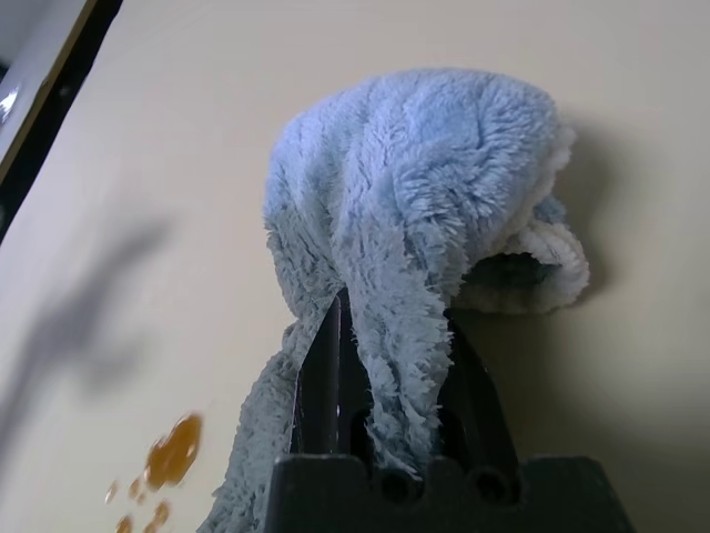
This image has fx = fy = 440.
Relative to the camera, the rag at (x=415, y=212) sits at a depth of 9.0 cm.
The distance from the camera to point (x=352, y=231) is 9.7 cm.
The range from the camera to point (x=470, y=451) is 6.9 cm.
In this photo, of point (x=462, y=230) and point (x=501, y=347), the more distant one is point (x=501, y=347).
The camera is separated from point (x=459, y=192) by 9.1 cm.
The segment joining point (x=352, y=231) and point (x=501, y=347) has a length of 5.7 cm.
In the real scene, the rag at (x=415, y=212) and point (x=499, y=213) are separated by 1.8 cm, point to point.
